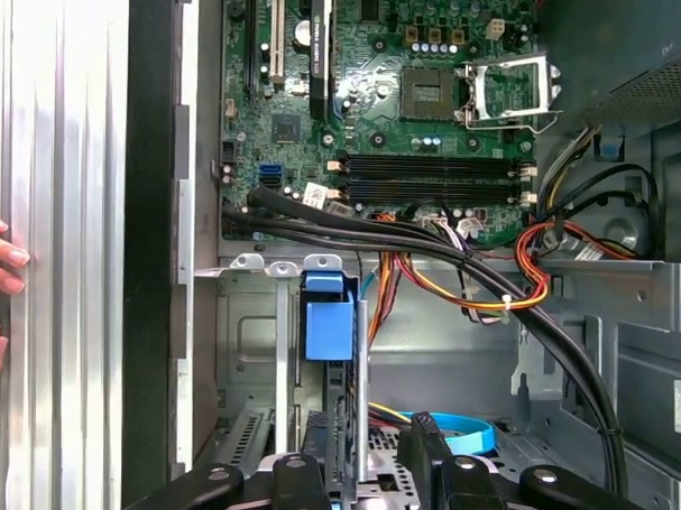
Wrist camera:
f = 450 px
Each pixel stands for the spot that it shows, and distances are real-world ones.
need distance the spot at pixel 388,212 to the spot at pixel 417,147 5.8 centimetres
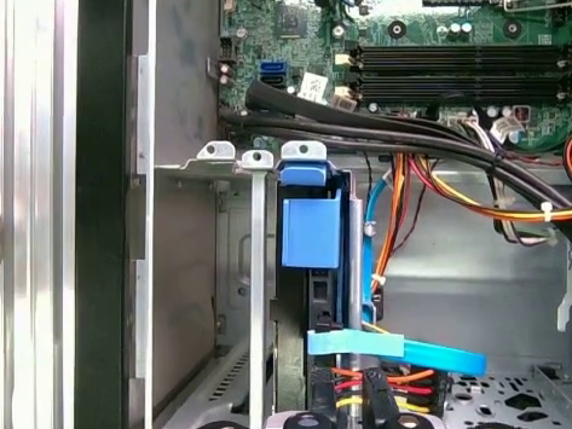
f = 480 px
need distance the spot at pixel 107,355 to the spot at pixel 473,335 24.6 centimetres
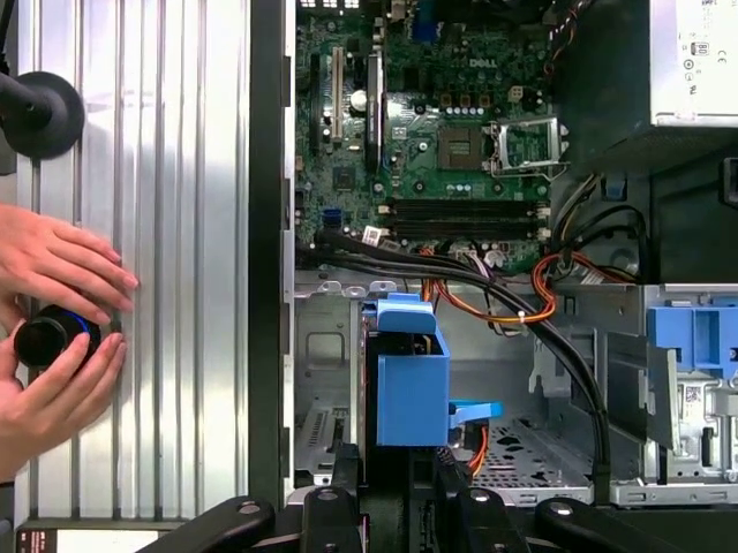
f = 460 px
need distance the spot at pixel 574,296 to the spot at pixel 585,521 31.9 centimetres
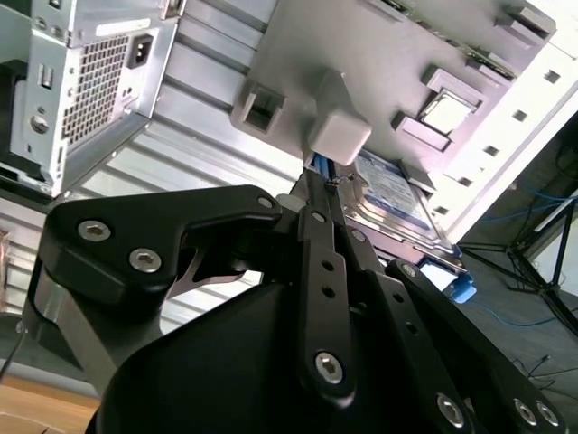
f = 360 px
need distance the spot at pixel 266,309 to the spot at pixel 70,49 15.9 centimetres
